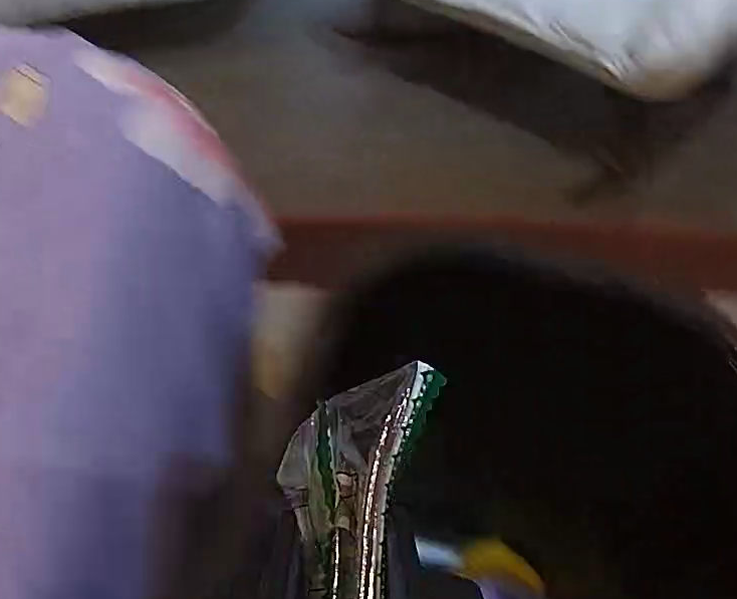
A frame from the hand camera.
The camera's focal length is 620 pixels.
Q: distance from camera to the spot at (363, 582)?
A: 9.4 cm
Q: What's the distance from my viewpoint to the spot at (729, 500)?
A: 23.1 cm
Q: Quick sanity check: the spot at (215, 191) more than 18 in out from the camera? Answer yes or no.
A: no
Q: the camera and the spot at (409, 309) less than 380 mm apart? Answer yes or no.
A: yes
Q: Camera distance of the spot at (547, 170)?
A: 110.0 cm
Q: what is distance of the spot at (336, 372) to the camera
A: 24.7 cm
